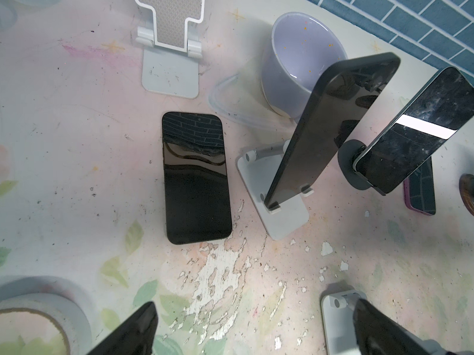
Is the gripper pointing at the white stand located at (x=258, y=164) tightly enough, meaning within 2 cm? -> yes
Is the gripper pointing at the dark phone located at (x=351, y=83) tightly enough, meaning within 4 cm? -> no
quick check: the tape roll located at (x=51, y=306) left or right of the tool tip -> left
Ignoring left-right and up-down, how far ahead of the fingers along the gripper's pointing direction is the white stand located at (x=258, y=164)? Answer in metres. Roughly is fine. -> ~0.19 m
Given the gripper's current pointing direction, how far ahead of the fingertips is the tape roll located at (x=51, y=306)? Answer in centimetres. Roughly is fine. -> ~4 cm
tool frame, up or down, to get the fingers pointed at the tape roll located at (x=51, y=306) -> down
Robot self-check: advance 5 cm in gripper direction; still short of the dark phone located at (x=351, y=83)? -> yes
